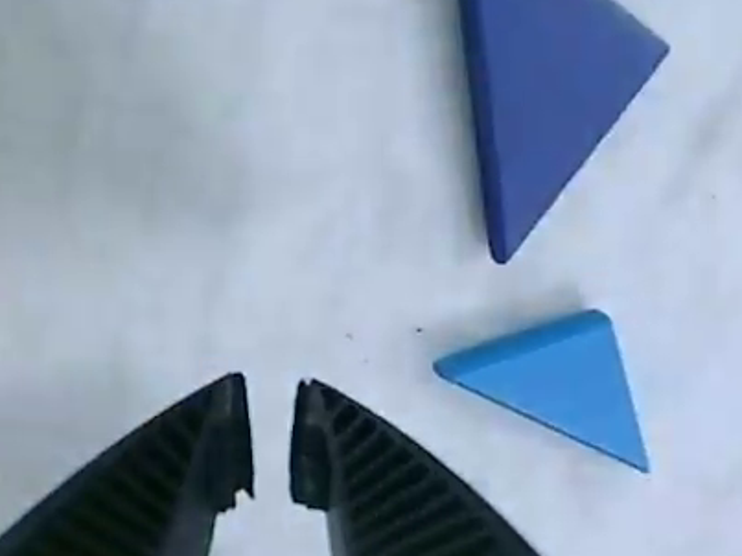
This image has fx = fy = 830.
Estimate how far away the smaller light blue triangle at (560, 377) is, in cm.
15.9
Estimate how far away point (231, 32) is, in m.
0.152
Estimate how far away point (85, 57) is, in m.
0.152
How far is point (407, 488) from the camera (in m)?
0.107
